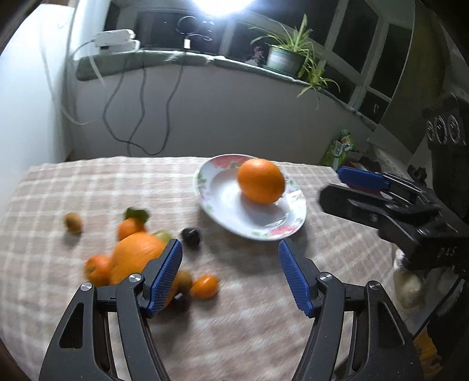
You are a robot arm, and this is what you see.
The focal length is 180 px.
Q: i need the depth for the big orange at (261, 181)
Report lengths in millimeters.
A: 249 mm
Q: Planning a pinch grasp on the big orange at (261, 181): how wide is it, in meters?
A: 0.069 m
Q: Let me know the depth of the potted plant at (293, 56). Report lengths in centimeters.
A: 49.9 cm
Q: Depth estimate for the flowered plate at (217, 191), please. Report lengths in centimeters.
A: 27.6 cm
